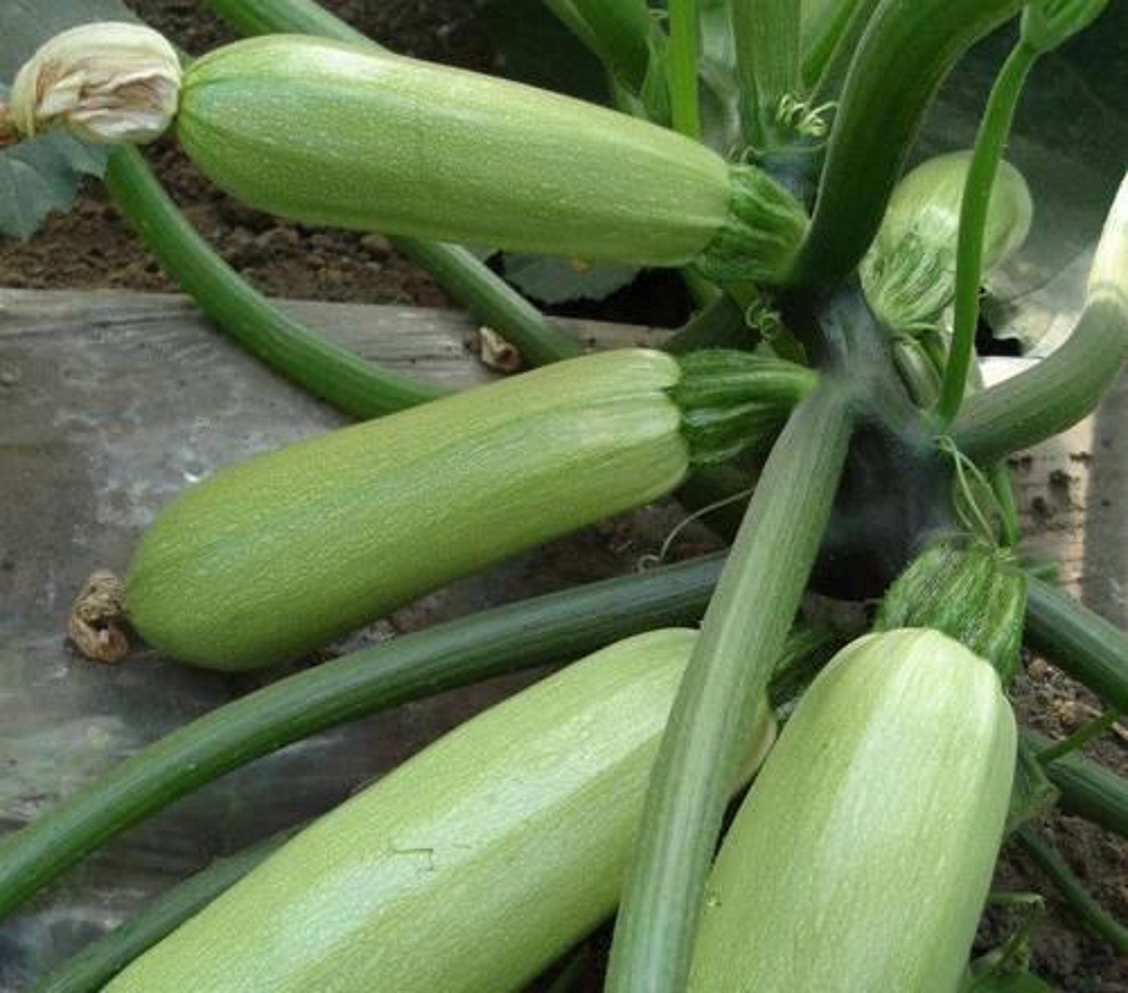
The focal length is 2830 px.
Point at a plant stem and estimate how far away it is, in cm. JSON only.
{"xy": [977, 226], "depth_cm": 94.4}
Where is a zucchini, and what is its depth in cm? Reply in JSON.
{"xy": [436, 499], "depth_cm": 98.6}
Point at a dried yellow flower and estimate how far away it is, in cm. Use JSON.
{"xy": [98, 84], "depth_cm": 90.7}
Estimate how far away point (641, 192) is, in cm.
96.1
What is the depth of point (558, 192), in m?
0.948
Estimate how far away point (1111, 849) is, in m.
1.111
